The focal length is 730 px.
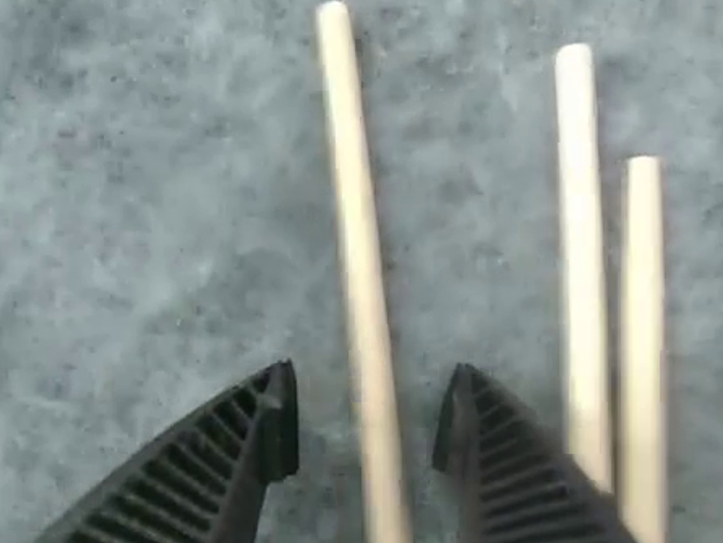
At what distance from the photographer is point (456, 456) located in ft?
0.386

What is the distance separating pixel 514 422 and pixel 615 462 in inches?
1.71

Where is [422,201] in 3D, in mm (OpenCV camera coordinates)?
(13, -15, 158)

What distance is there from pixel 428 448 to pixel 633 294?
0.051 metres

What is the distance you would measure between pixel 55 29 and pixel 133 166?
4.0 cm

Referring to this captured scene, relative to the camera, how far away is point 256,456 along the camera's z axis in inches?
4.55

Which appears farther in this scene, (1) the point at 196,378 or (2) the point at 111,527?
(1) the point at 196,378

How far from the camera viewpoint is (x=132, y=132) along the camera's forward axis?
167 mm

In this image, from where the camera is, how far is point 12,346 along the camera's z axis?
16.4 cm

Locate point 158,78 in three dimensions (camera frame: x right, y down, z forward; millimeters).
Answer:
(-47, -44, 168)

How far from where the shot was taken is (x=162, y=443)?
10.7 centimetres

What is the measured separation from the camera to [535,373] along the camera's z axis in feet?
0.500

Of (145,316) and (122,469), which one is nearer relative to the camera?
(122,469)

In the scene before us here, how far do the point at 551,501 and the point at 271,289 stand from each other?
7.9 cm

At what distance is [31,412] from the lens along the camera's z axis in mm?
161

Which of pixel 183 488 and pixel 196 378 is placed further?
pixel 196 378

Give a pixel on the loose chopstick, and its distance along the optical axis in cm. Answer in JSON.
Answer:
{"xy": [346, 141], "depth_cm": 15.4}

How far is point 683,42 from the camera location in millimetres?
156
